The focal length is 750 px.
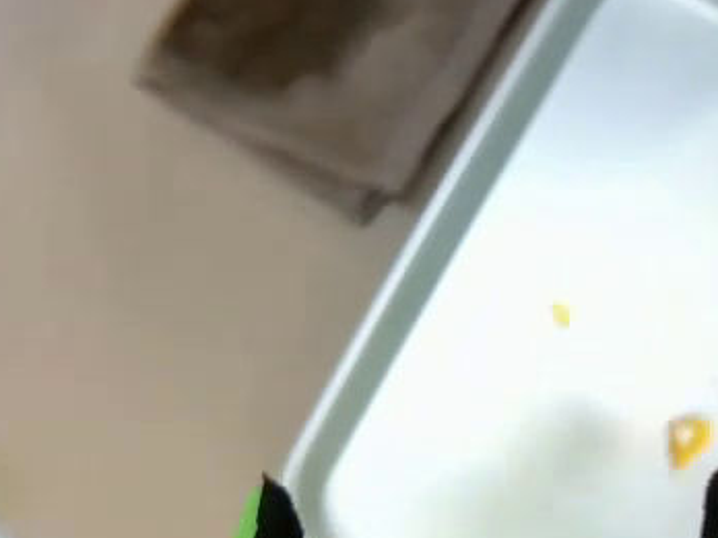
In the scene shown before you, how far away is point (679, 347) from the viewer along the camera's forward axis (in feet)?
1.057

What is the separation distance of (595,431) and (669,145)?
0.140 meters

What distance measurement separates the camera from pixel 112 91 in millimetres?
407

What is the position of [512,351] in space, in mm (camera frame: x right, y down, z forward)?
(70, 38, 340)

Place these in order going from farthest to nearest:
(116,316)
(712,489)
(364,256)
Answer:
(116,316) → (364,256) → (712,489)

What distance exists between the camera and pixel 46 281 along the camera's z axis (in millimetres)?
408

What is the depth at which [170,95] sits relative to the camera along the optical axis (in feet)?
1.261

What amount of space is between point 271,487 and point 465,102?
254 millimetres

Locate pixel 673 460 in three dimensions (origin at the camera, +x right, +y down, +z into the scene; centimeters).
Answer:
(14.3, 8.9, 31.8)

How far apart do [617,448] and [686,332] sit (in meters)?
0.062

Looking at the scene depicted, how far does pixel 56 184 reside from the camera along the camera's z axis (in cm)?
41.1

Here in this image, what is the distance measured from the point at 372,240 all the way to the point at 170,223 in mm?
110

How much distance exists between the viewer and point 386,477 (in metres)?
0.348

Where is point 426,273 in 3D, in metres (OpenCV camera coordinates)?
(0.030, 0.002, 0.340)

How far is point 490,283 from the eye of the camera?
344 millimetres

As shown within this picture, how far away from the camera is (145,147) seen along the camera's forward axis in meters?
0.398

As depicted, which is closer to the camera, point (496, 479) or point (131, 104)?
point (496, 479)

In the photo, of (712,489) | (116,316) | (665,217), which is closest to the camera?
(712,489)

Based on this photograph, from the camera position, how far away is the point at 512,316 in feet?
1.119

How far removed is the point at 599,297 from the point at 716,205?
72mm

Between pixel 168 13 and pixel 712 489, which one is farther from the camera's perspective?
pixel 168 13

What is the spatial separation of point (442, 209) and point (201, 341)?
0.143 meters
